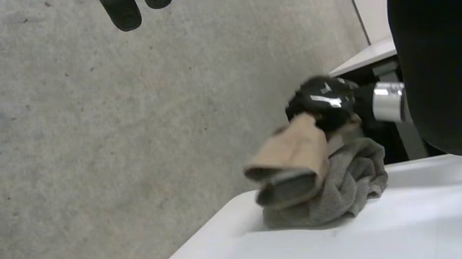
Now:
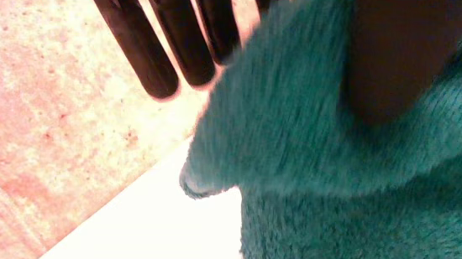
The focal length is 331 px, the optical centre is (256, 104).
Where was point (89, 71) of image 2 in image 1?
[56, 210]
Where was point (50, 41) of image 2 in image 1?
[21, 180]
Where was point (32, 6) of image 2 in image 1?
[9, 144]
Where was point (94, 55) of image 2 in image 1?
[64, 192]
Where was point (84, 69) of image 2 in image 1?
[51, 208]
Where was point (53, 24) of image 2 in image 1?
[27, 162]
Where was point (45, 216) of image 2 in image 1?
out of view
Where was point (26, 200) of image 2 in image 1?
out of view
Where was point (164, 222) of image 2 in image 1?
out of view
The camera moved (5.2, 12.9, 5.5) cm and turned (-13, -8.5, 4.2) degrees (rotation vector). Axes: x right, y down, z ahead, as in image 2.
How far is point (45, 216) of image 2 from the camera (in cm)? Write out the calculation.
Match in image 1: out of view, so can't triangulate
Depth by eye ≈ 51.2 cm
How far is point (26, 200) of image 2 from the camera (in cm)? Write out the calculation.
Match in image 1: out of view, so can't triangulate
Depth by eye ≈ 49.8 cm
